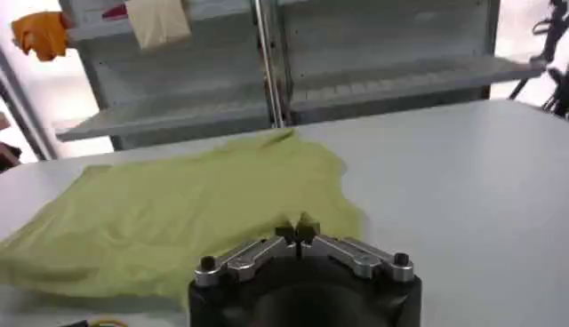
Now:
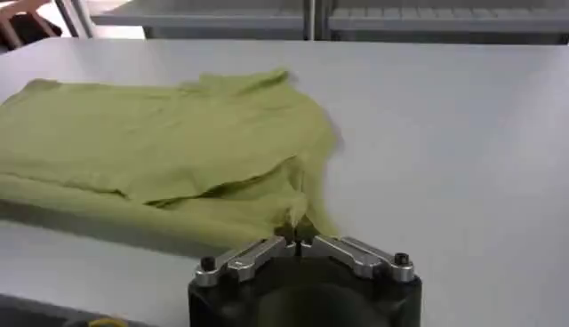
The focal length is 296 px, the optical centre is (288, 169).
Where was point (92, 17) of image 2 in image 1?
[57, 135]
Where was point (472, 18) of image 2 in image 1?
[411, 84]
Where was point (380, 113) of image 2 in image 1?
[372, 186]
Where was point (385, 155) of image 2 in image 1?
[393, 228]
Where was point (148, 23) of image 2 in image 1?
[115, 132]
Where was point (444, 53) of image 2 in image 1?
[406, 120]
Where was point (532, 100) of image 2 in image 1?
[497, 150]
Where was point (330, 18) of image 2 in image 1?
[290, 102]
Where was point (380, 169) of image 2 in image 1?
[395, 243]
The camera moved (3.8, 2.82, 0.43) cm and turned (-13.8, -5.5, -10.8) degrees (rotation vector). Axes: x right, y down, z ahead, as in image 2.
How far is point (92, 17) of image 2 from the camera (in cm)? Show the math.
Match in image 1: (57, 135)
Lens distortion: small
Without the rotation = (57, 135) rotated by (13.8, 5.5, 10.8) degrees = (102, 23)
Shift in x = 102 - 92 = 10 px
Pixels from centre = 102 - 288 = -186 px
Depth = (focal length × move right - pixels from centre × move ahead) / shift = (296 × 3.8 - (-186) × 0.43) / 10 = (1124.8 - (-79.98)) / 10 = 1204.78 / 10 = 120.5 cm
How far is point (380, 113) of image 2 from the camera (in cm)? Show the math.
Match in image 1: (372, 186)
Lens distortion: small
Without the rotation = (372, 186) rotated by (13.8, 5.5, 10.8) degrees = (406, 133)
Shift in x = 406 - 380 = 26 px
Pixels from centre = 406 - 288 = 118 px
Depth = (focal length × move right - pixels from centre × move ahead) / shift = (296 × 3.8 - 118 × 0.43) / 26 = (1124.8 - 50.74) / 26 = 1074.06 / 26 = 41.3 cm
